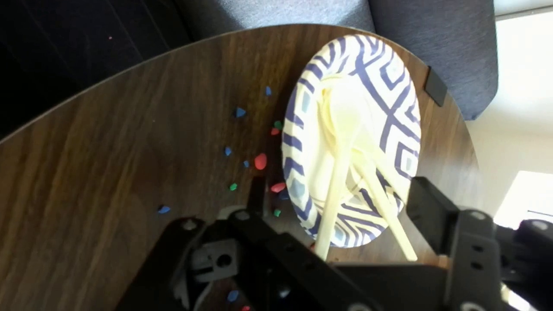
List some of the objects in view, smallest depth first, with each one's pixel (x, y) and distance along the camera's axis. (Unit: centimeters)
- red candy piece: [260, 161]; 21.6 cm
- white plastic spoon: [338, 106]; 23.5 cm
- patterned paper bowl: [394, 118]; 26.4 cm
- black rectangular object: [435, 87]; 35.2 cm
- gray upholstered chair: [457, 39]; 109.6 cm

